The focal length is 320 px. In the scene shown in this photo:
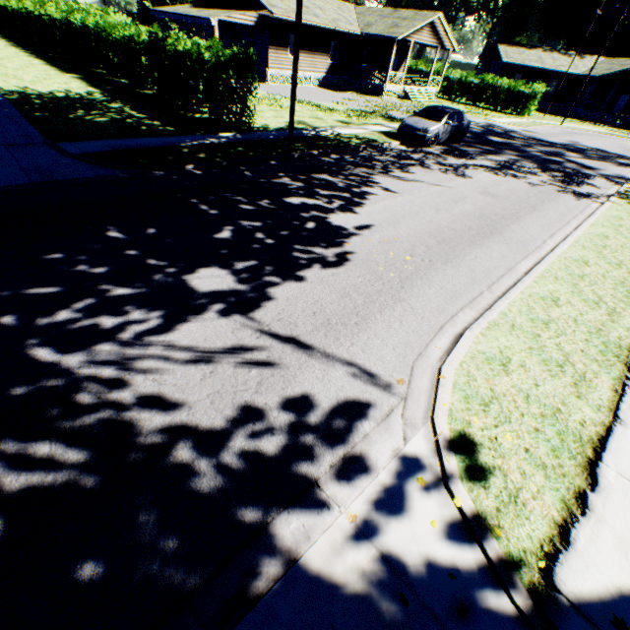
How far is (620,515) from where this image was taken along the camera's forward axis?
128 inches

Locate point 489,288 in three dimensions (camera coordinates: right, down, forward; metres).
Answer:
(3.61, -0.54, 6.51)

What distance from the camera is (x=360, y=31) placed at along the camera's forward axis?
95.6 feet

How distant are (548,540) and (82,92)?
22.9 m

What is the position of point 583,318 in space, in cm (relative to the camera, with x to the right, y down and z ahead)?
(504, 6, 591)

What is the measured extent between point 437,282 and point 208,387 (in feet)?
16.0

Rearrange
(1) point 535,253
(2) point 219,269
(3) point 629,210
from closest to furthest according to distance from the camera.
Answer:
(2) point 219,269
(1) point 535,253
(3) point 629,210

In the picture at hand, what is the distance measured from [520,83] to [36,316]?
46708 millimetres

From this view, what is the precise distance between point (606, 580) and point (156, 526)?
402 centimetres

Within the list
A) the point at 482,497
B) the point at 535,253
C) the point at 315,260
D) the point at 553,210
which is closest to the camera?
the point at 482,497

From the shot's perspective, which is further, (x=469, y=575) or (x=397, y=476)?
(x=397, y=476)

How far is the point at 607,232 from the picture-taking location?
9641 millimetres

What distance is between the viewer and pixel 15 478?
2877 millimetres

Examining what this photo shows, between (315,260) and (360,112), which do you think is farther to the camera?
(360,112)

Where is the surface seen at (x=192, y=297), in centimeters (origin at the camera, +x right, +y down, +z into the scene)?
(-197, -28, 507)

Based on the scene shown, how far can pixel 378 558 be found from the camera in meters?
2.76

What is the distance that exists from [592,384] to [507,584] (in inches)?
132

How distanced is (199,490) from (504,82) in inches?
1876

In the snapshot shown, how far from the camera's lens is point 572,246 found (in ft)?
27.8

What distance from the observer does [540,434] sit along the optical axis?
12.7 feet

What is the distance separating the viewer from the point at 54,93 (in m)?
14.7

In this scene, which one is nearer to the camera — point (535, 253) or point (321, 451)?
point (321, 451)

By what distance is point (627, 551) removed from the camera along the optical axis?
3.00 m
